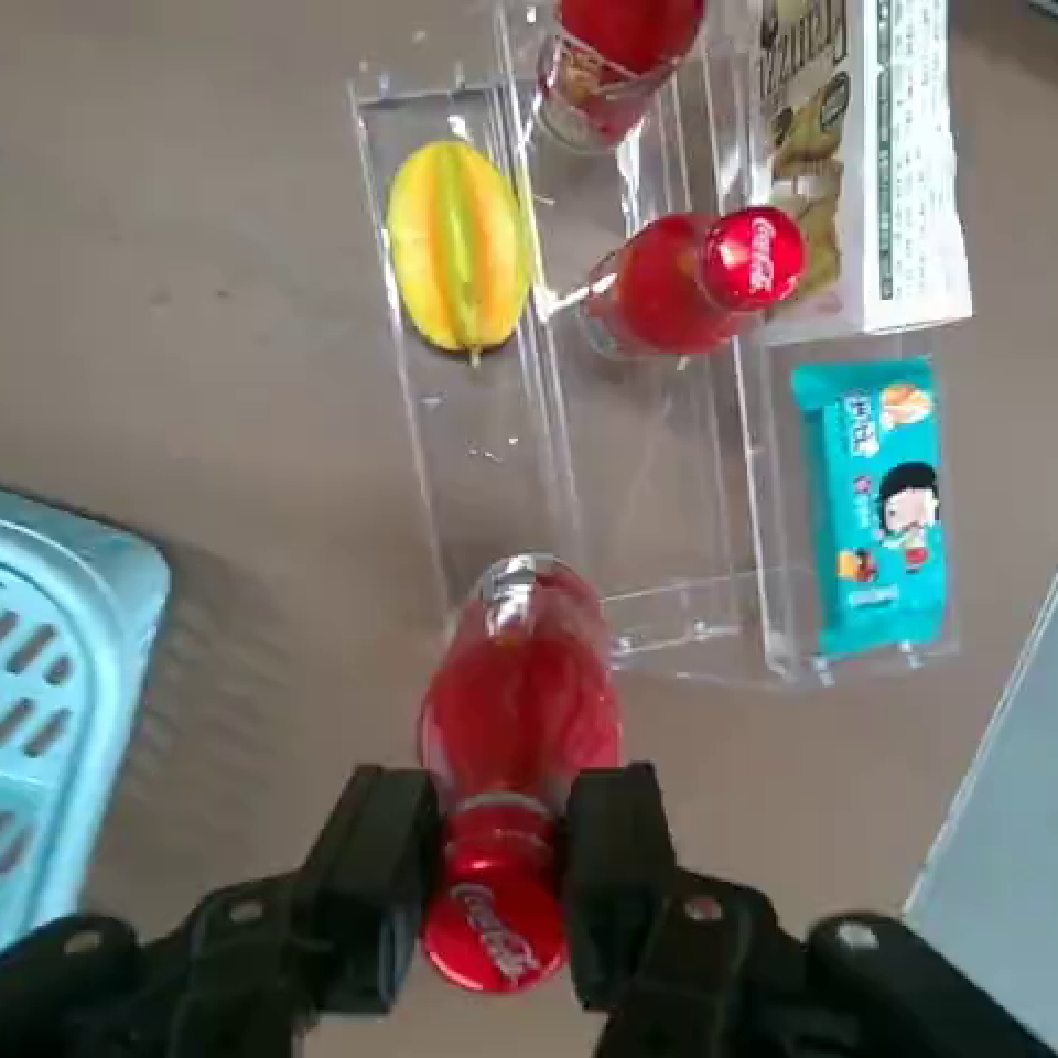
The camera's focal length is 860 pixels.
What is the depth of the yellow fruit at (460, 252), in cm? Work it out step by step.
True size: about 10.5 cm
Edge pixels: (438, 141), (480, 351)
Size in pixels = sqrt((480 - 438)^2 + (351 - 141)^2) = 214 px
Distance = focal length * true size / size in pixels = 860 * 10.5 / 214 = 42.2 cm
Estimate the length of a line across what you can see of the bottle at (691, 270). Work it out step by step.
True size: about 4.9 cm
Edge pixels: (687, 215), (699, 351)
Size in pixels = sqrt((699 - 687)^2 + (351 - 215)^2) = 137 px
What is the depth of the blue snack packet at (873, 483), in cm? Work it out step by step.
True size: about 11.7 cm
Edge pixels: (860, 361), (891, 642)
Size in pixels = sqrt((891 - 860)^2 + (642 - 361)^2) = 283 px
Distance = focal length * true size / size in pixels = 860 * 11.7 / 283 = 35.6 cm
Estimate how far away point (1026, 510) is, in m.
0.554
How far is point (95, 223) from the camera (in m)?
0.454
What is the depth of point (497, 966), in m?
0.123
